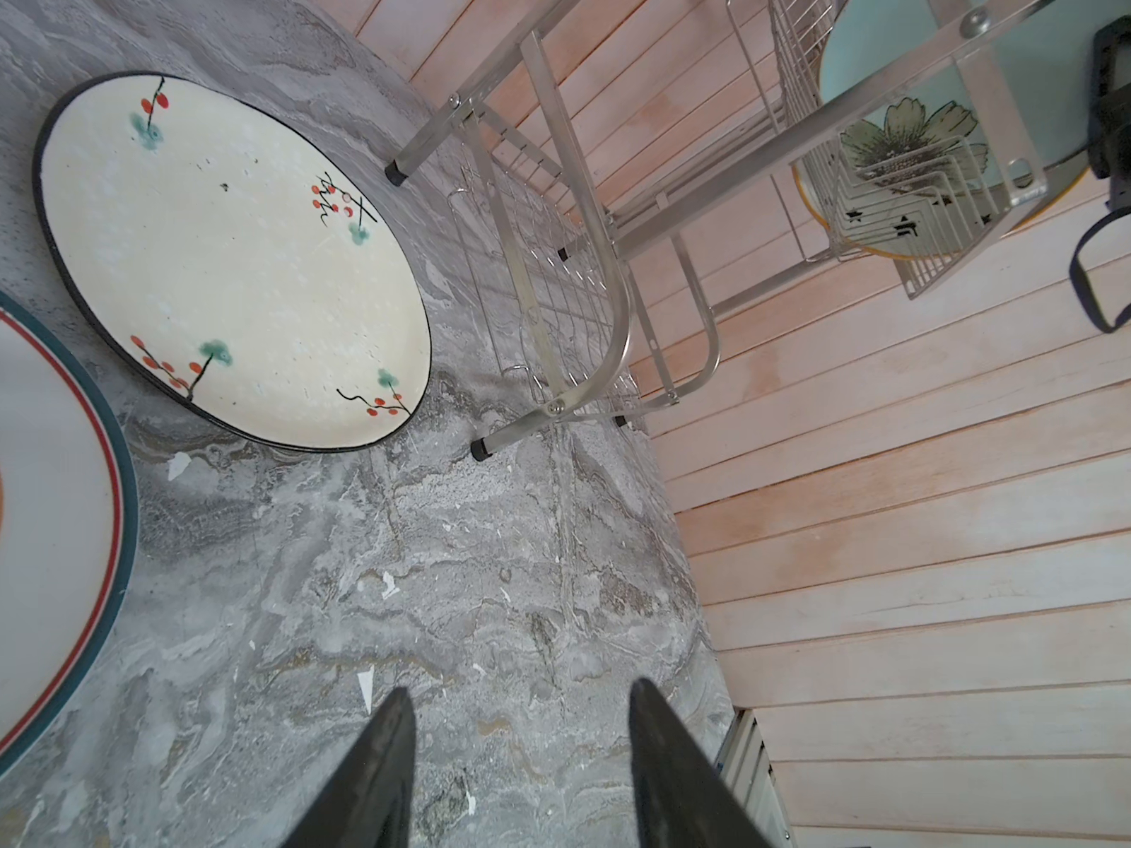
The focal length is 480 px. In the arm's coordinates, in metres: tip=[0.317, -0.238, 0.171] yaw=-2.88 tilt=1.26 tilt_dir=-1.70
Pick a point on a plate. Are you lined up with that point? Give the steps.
Plate: at (232, 260)
Where the gripper would land if lowered straight down: (188, 756)
Offset right in the image ≈ -0.059 m (measured parallel to the ground, though from here the point appears right of the landing spot)
Offset up in the image ≈ 0.201 m
Image right, in the arm's axes = (cos(yaw), sin(yaw)) = (cos(-2.88), sin(-2.88)) = (-0.966, -0.259)
Image up, in the arm's axes = (-sin(yaw), cos(yaw)) = (0.259, -0.966)
Move = offset right × image right + offset up × image up = -0.059 × (-0.966, -0.259) + 0.201 × (0.259, -0.966) = (0.109, -0.179) m
Target = tip + move = (0.317, -0.238) + (0.109, -0.179) = (0.426, -0.417) m
Length of the move = √(0.109² + (-0.179)²) = 0.210 m
Lined up (within 0.02 m)? 0.210 ≥ 0.02, so no
